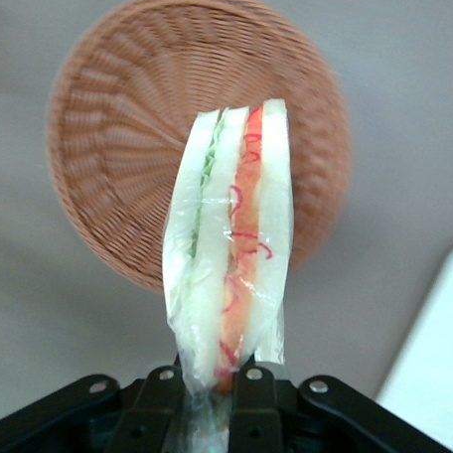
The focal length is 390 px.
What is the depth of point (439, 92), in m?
0.381
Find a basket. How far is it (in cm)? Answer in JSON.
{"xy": [120, 125], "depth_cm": 40.8}
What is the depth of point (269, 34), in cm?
33.5
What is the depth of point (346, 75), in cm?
38.5
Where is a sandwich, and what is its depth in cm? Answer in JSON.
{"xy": [228, 244], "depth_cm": 14.5}
